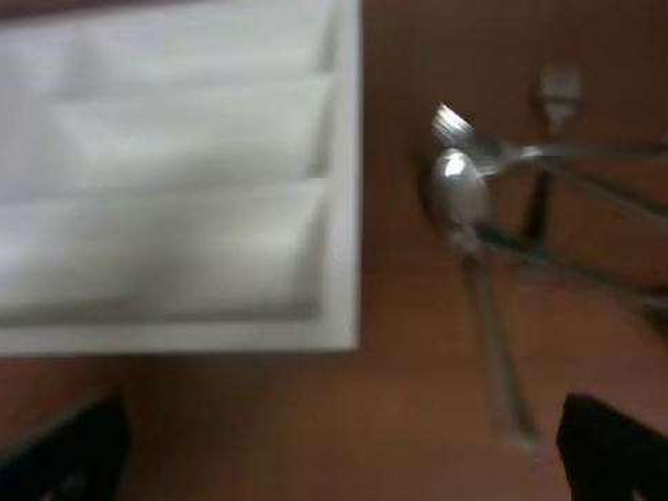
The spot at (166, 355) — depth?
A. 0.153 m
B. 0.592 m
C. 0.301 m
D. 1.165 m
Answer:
C
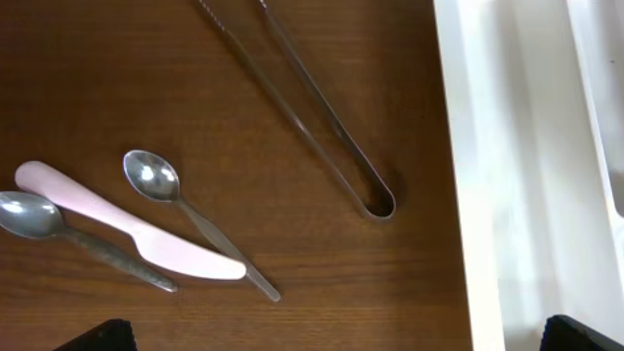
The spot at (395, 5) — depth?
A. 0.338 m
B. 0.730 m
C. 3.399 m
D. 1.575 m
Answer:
A
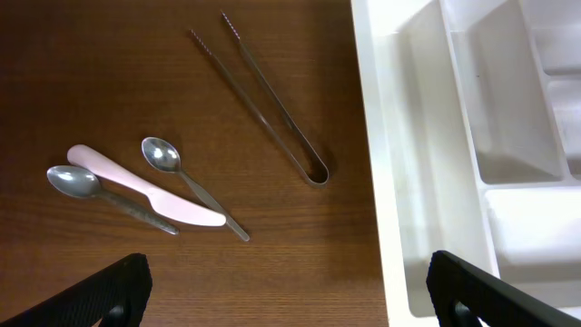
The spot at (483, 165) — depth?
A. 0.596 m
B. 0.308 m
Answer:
B
